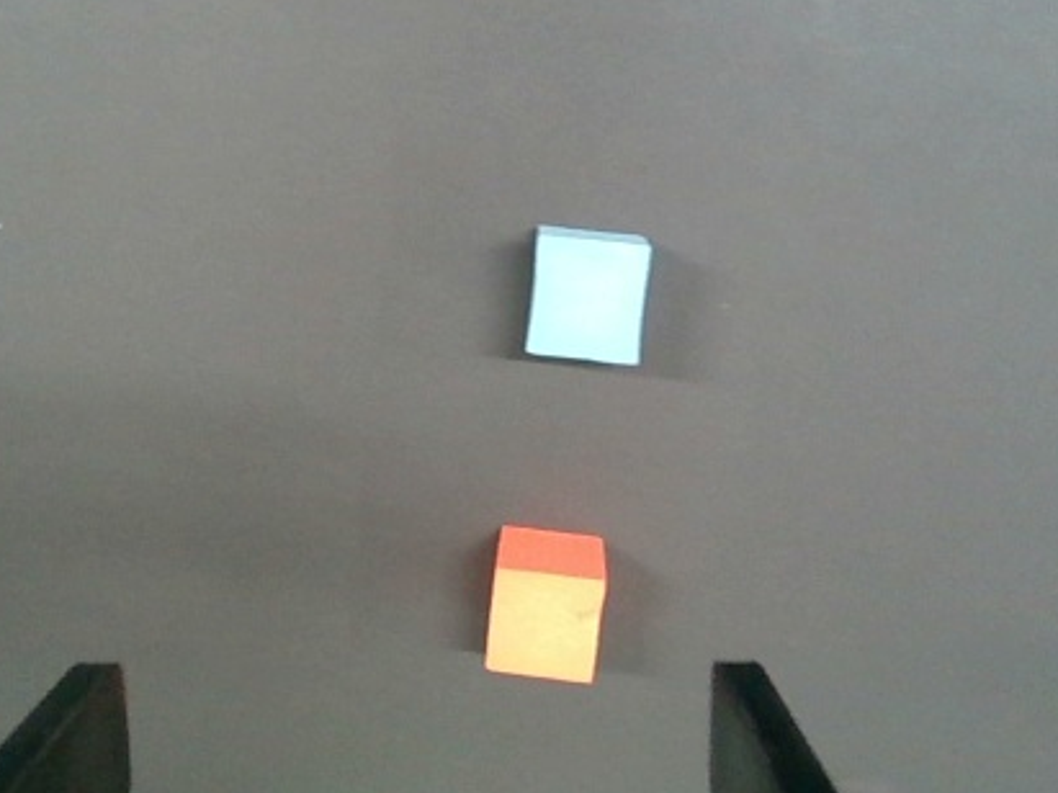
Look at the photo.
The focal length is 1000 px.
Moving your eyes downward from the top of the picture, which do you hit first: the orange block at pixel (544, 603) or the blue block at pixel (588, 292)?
The blue block
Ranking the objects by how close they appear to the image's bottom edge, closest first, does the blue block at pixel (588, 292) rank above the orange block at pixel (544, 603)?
No
